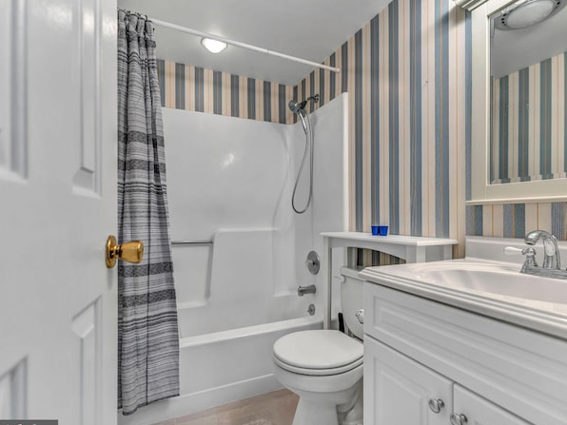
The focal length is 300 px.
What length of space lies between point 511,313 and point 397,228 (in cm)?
100

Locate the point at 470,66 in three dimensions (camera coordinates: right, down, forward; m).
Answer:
(0.75, -0.59, 1.19)

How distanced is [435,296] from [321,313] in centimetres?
136

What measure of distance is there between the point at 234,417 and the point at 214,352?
0.32m

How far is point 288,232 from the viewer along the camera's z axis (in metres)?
2.53

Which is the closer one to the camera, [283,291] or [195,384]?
[195,384]

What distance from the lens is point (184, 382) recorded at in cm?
152

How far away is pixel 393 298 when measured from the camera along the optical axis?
822 mm

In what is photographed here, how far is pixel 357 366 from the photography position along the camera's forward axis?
1.19 m

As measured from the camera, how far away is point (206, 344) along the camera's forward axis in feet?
5.07

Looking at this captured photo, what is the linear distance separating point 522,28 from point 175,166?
2.03 meters

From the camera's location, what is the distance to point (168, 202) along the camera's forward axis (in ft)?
7.12

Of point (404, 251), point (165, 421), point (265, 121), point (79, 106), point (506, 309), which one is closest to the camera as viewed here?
point (79, 106)

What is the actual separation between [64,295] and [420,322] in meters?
0.74

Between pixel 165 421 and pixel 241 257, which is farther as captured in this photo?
pixel 241 257

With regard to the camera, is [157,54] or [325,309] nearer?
[325,309]

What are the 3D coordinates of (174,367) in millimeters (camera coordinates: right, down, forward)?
(-531, 758, 1458)

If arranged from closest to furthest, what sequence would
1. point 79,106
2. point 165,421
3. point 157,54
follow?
point 79,106 → point 165,421 → point 157,54

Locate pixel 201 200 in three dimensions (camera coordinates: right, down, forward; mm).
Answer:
(-625, -93, 2283)

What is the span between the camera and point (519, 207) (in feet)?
3.36

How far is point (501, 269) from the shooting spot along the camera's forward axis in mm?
939

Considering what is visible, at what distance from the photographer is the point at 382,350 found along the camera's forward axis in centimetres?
86

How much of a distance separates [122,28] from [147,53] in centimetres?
14
